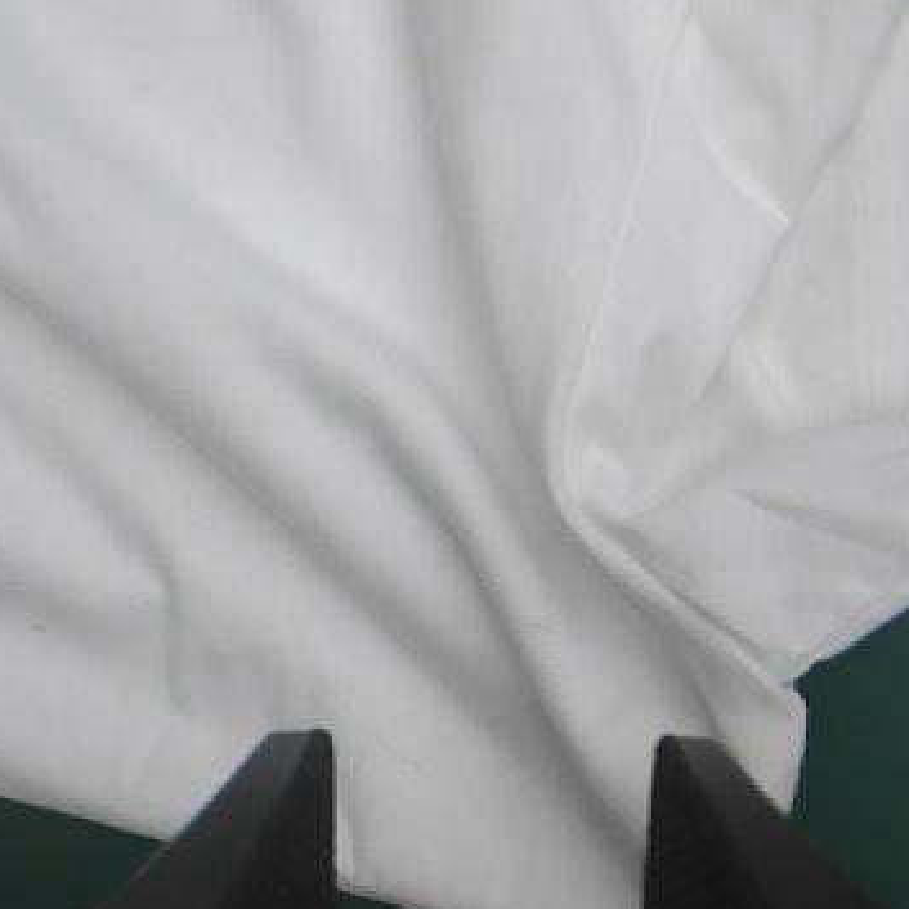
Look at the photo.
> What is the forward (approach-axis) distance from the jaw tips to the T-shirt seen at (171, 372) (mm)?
Still 170 mm.
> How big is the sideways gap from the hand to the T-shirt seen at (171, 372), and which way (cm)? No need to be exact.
It comes to 7 cm to the left.
